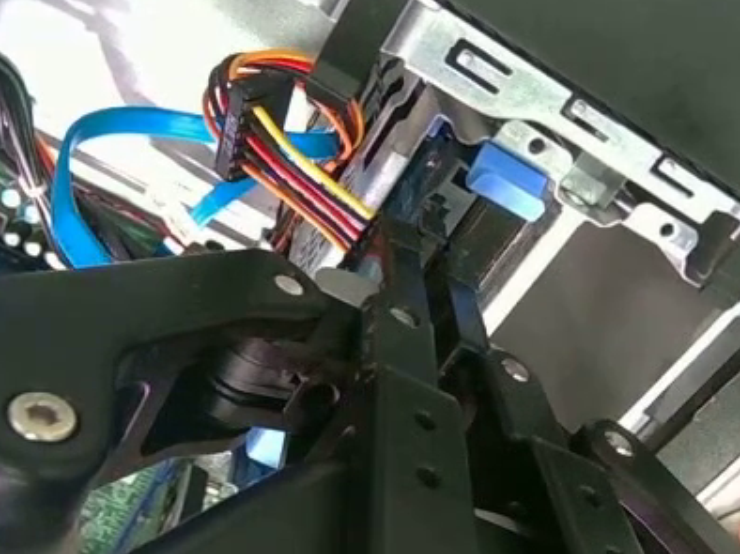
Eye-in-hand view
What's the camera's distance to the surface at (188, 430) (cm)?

Close to 11 centimeters.

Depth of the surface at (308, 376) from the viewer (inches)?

About 4 inches from the camera.

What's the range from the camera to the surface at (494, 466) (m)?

It's roughly 0.11 meters from the lens.

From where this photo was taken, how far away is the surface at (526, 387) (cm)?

It's 12 centimeters away.

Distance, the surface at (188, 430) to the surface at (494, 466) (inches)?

It comes to 2 inches.

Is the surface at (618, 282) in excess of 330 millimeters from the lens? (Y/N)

N.

